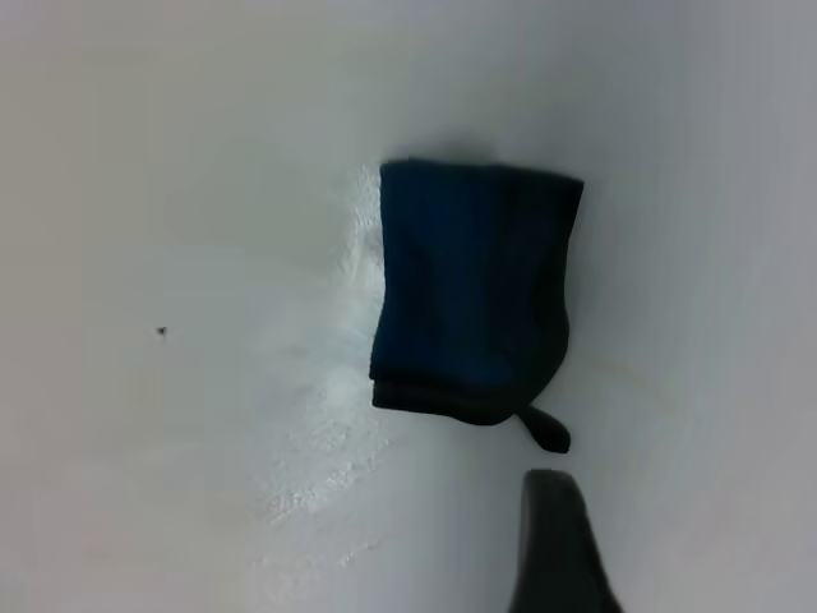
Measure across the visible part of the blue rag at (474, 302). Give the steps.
Actual size: about 12.9 cm
Edge pixels: (468, 423), (483, 165)
Apparent size = sqrt((483 - 468)^2 + (423 - 165)^2) = 258 px
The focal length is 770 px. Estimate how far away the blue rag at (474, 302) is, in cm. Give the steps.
Depth = focal length * actual size / apparent size = 770 * 12.9 / 258 = 38.5 cm
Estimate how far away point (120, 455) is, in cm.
40.0
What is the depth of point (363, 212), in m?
0.371
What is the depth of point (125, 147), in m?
0.361
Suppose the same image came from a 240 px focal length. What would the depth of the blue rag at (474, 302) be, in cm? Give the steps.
Depth = focal length * actual size / apparent size = 240 * 12.9 / 258 = 12.0 cm
